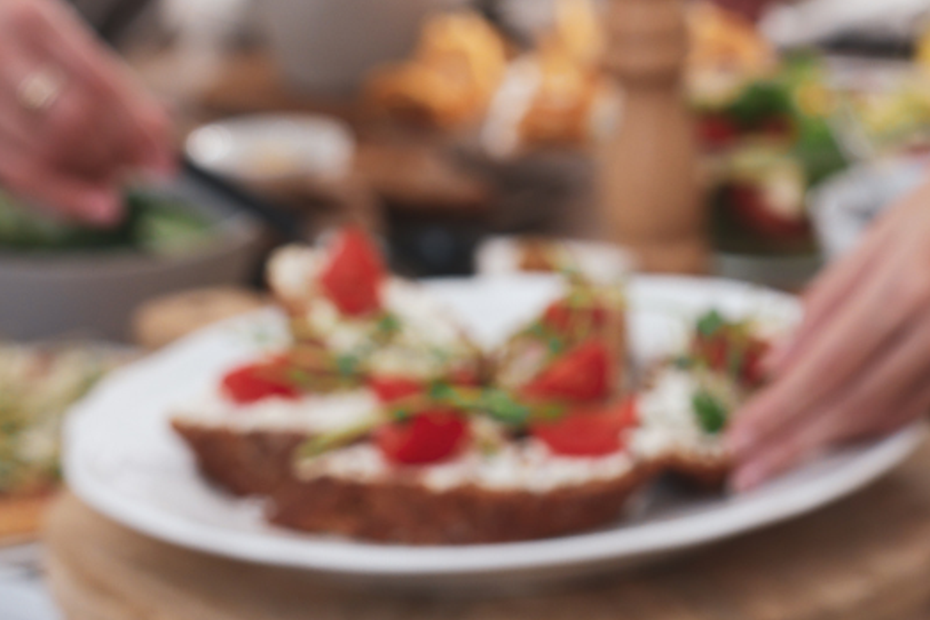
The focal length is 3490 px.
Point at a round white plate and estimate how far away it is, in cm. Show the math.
Position in the image: (238, 528)
Opposite edges: (64, 459), (911, 448)
Size in the image = √((911 − 64)² + (459 − 448)²) = 847 px
True size ≈ 25.5 cm
Distance from the camera = focal length × true size / size in the image = 3490 × 25.5 / 847 = 105.1 cm
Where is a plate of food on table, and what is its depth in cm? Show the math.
Position in the image: (449, 423)
Opposite edges: (64, 434), (911, 434)
Size in the image = 911 − 64 = 847 px
True size ≈ 25.8 cm
Distance from the camera = focal length × true size / size in the image = 3490 × 25.8 / 847 = 106.3 cm
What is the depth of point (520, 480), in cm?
102.4
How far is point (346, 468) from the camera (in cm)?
103.1
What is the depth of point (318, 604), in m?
1.020
